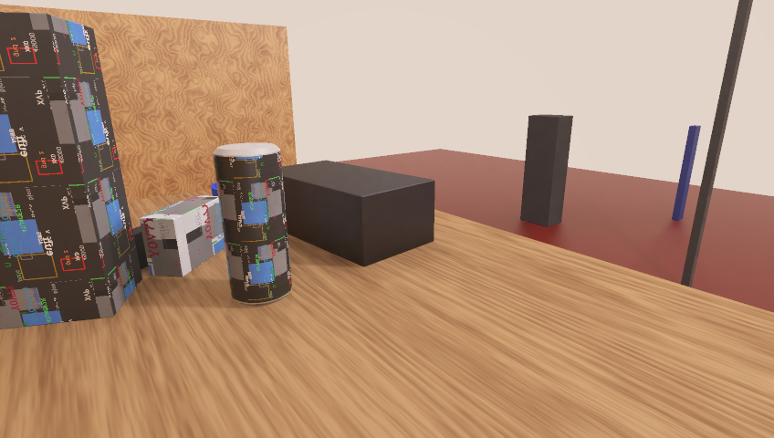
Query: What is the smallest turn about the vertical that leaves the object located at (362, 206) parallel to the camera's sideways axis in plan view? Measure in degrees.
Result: About 47 degrees
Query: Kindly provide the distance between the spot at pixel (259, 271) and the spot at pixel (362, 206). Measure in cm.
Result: About 12.2 centimetres
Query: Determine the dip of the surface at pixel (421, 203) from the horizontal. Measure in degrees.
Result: About 90 degrees
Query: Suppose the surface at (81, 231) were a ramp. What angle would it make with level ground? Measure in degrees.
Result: About 90 degrees
